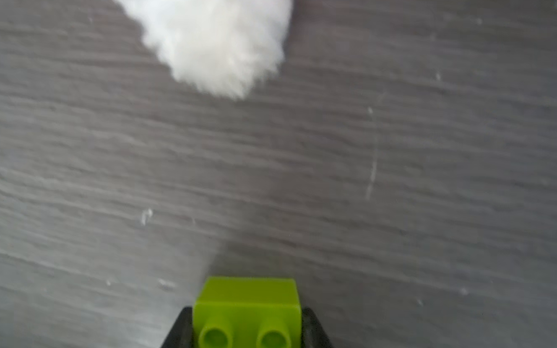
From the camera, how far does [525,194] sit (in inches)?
3.86

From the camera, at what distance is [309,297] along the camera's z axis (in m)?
0.10

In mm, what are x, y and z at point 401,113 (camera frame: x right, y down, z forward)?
(41, -19, 98)

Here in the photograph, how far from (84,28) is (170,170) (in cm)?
6.0

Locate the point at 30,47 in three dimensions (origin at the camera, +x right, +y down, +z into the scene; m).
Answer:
(-0.097, -0.046, 0.100)

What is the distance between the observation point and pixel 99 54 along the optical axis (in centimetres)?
9.9

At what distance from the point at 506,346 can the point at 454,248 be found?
0.03m

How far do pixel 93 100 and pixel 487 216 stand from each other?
0.14 metres

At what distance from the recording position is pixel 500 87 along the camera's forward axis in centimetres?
9.7

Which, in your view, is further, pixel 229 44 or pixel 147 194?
pixel 147 194

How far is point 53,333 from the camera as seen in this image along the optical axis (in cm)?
10.5

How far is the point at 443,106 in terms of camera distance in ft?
0.32

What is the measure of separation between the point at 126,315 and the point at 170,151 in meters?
0.06

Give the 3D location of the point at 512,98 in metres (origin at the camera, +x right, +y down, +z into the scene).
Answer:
(0.075, -0.023, 0.097)

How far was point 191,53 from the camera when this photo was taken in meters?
0.07

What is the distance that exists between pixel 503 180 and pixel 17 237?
0.18 m

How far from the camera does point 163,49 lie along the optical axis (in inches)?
2.69

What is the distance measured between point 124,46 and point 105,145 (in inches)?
1.38

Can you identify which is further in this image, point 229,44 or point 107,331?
point 107,331

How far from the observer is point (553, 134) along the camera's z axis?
0.10 m
